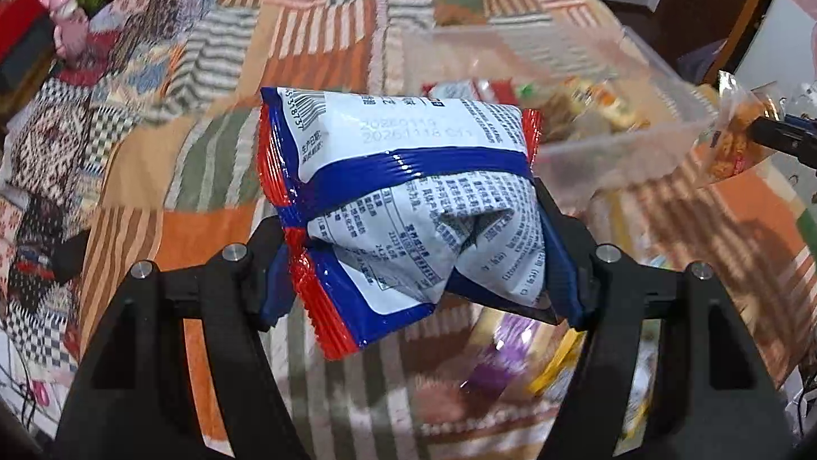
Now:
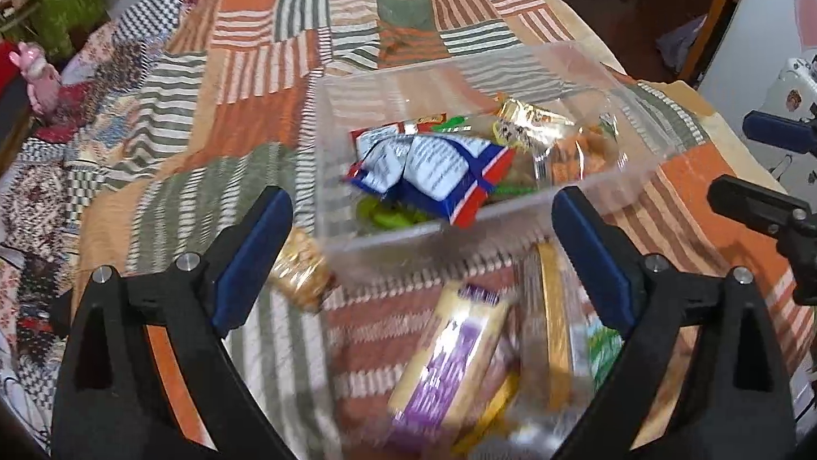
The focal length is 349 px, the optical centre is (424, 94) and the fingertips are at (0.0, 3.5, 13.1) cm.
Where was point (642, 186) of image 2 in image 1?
[678, 162]
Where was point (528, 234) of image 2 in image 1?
[591, 184]
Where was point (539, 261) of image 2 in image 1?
[607, 203]
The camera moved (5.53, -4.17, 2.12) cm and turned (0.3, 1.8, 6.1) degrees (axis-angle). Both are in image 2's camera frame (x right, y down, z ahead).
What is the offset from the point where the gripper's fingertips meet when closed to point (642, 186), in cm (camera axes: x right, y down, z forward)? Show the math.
In image 1: (678, 162)
Lens distortion: too large to triangulate
Estimated depth ≈ 23.9 cm
Right of the camera ≈ 18.0 cm
Down from the camera ≈ 7.6 cm
Offset = (right, down, depth) - fingertips = (18.0, 7.6, 23.9) - (0.0, 3.5, 13.1) = (18.0, 4.1, 10.8) cm
Would the fingertips close on that exact spot? no
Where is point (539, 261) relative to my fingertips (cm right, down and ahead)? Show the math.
In image 1: (607, 203)
Lens distortion: too large to triangulate
Estimated depth ≈ 19.4 cm
Right of the camera ≈ 7.3 cm
Down from the camera ≈ 10.5 cm
Offset = (right, down, depth) - fingertips = (7.3, 10.5, 19.4) - (0.0, 3.5, 13.1) = (7.3, 7.0, 6.3) cm
Would the fingertips close on that exact spot? no
